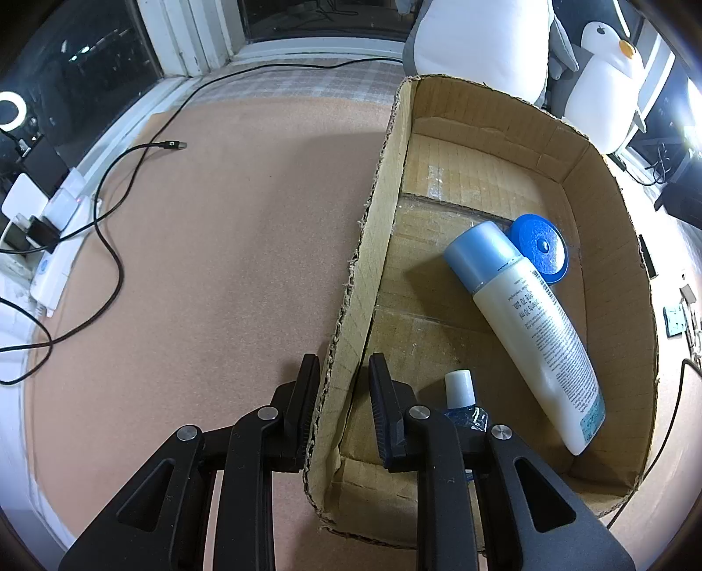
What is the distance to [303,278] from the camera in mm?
154

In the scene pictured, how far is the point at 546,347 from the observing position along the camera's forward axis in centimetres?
10.0

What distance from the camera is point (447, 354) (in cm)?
13.0

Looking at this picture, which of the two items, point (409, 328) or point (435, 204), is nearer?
point (409, 328)

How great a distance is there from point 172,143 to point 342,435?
0.292m

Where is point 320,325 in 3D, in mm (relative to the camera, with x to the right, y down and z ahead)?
(-13, 18, 143)

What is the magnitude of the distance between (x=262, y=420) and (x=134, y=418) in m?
0.128

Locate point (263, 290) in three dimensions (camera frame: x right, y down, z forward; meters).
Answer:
(-0.047, 0.000, 0.151)

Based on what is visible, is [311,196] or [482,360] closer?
[482,360]

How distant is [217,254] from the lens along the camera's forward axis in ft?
0.530

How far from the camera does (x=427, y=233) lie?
159mm

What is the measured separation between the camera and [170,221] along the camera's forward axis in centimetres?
17.5

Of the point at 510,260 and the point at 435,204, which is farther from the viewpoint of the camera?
the point at 435,204

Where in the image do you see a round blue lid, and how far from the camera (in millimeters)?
(539, 248), 137 millimeters

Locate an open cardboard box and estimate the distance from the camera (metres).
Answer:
(492, 95), 0.143 metres

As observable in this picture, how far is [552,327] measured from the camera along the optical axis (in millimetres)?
103

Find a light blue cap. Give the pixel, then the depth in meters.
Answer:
(482, 256), 0.123 meters

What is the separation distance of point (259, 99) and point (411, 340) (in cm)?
29.4

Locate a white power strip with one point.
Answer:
[53, 264]

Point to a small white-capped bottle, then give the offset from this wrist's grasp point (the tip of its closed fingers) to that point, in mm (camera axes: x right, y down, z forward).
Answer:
(459, 389), offset (53, 10, -20)

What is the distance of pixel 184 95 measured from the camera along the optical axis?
0.274m

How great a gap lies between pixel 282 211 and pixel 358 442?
14.7cm
